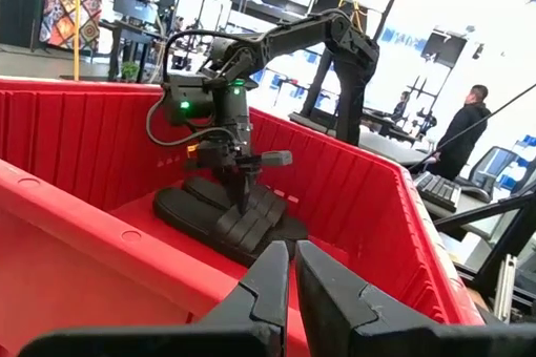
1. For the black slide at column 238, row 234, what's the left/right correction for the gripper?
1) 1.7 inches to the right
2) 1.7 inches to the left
2) 1.7 inches to the left
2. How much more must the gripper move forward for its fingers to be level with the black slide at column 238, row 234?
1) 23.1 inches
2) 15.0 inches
2) 15.0 inches
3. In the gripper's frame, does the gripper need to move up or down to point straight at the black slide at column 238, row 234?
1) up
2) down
2) down
